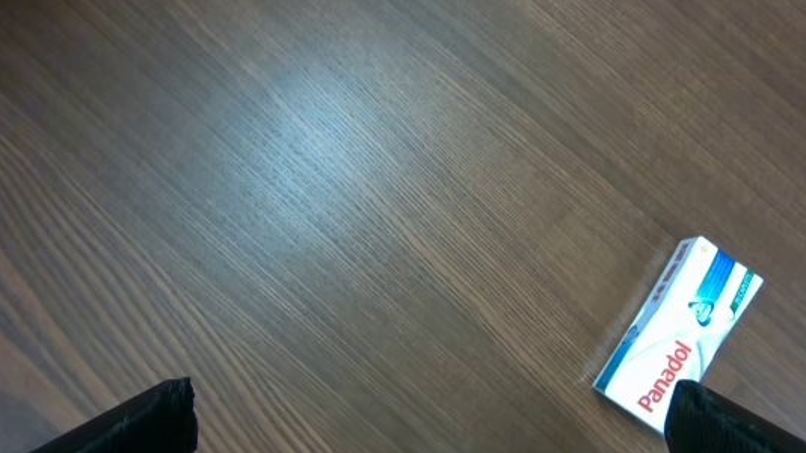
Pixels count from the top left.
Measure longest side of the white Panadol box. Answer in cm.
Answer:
11.9 cm
